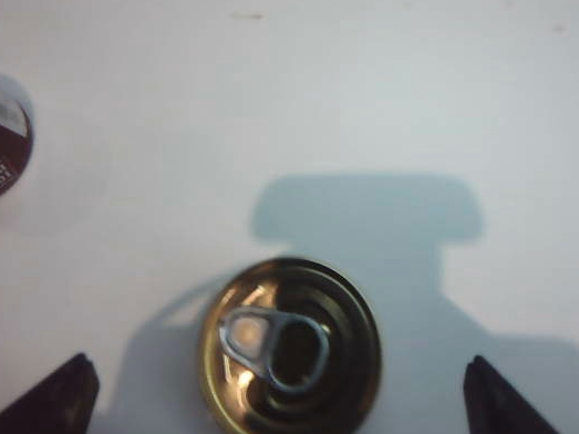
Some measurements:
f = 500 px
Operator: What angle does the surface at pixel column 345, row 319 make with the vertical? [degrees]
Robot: 88
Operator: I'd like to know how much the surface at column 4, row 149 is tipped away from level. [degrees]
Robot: 88
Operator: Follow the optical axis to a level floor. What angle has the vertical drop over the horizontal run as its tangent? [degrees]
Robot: 74
